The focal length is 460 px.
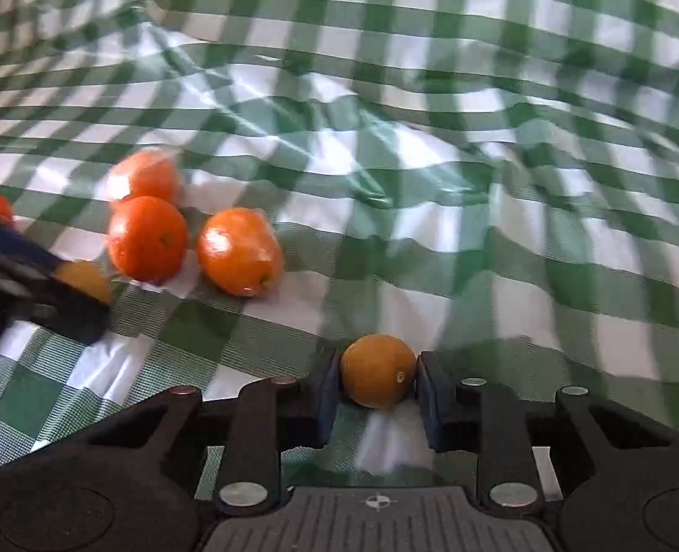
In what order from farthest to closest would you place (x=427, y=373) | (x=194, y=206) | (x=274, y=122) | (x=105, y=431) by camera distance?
(x=274, y=122)
(x=194, y=206)
(x=427, y=373)
(x=105, y=431)

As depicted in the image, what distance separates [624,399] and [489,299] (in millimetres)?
72

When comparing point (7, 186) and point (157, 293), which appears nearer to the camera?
point (157, 293)

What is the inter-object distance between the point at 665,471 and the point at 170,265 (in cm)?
18.3

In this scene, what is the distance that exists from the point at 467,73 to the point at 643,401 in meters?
0.296

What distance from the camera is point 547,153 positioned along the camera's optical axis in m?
0.267

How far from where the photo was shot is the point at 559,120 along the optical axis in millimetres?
301

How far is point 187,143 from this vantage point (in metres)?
0.280

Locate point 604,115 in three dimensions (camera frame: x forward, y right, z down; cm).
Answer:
(32.6, 22.4, -13.6)

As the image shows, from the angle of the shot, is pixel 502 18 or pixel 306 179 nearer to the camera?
pixel 306 179

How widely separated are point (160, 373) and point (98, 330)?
3.0 centimetres

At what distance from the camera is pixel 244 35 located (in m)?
0.353

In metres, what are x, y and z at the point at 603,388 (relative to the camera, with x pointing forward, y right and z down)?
(0.157, 0.104, 0.047)

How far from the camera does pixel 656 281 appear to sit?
0.639 feet

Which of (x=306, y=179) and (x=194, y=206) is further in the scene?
(x=306, y=179)

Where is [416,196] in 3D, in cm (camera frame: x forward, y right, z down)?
(23.7, 4.0, -4.2)

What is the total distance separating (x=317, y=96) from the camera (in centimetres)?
28.3

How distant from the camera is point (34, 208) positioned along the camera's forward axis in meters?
0.226

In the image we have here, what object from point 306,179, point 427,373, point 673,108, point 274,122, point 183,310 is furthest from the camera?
point 673,108

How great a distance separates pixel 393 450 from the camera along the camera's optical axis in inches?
5.47

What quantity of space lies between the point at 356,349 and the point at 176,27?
346 mm

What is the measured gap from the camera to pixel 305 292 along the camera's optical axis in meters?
0.196
